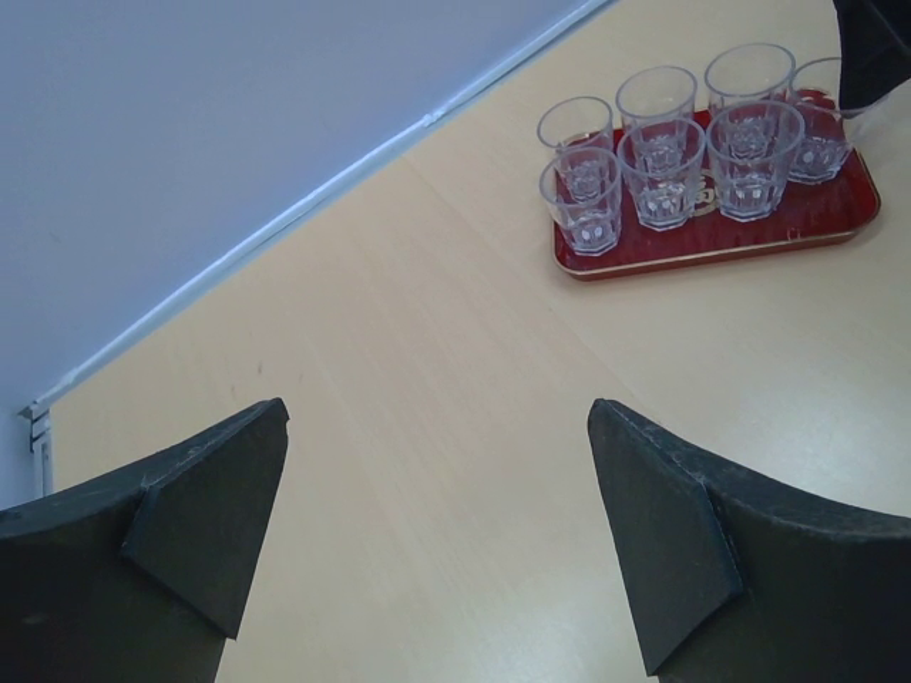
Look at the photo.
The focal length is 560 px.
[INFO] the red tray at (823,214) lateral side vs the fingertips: Right
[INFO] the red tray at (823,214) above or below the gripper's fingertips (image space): Above
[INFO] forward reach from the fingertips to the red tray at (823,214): 26.4 centimeters
